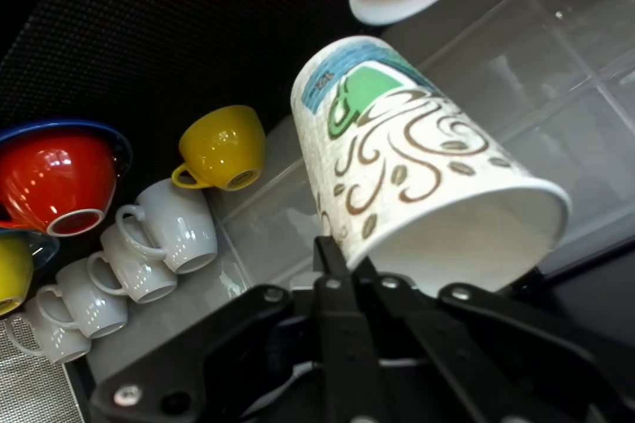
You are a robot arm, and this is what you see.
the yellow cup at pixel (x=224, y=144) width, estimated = 8.9 cm
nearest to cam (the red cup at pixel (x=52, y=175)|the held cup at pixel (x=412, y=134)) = the held cup
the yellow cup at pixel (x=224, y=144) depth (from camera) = 42.8 cm
